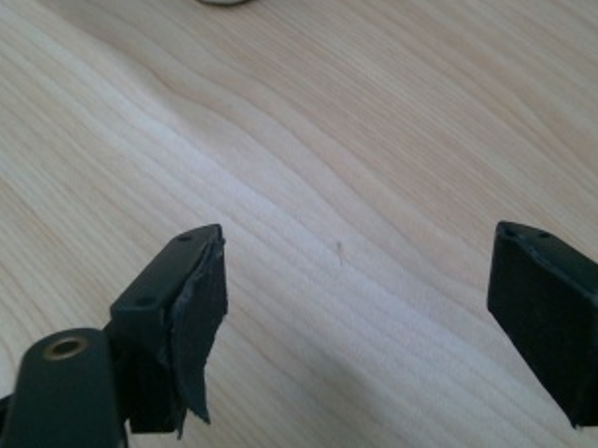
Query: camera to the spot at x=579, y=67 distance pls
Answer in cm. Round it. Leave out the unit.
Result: 23
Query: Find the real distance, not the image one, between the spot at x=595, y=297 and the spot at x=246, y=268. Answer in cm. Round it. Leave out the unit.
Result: 11
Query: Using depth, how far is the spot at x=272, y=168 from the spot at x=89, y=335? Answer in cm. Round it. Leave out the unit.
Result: 11
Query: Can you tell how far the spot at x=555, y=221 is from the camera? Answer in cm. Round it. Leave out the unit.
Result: 18
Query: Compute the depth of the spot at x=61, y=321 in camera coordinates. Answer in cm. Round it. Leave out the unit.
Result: 13
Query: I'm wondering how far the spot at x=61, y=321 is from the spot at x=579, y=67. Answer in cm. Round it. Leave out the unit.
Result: 28
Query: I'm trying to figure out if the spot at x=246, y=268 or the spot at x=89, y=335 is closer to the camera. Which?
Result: spot at x=89, y=335
